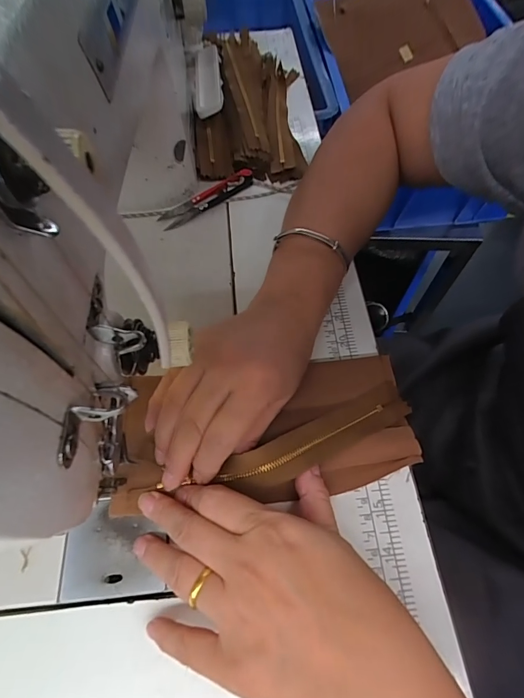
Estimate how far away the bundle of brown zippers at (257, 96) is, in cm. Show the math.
Opposite edges: (248, 31), (248, 169)
Actual size ≈ 16.6 cm
Size in the image = 169 − 31 = 138 px
Focal length ≈ 370 px
Distance = focal length × actual size / size in the image = 370 × 16.6 / 138 = 44.5 cm
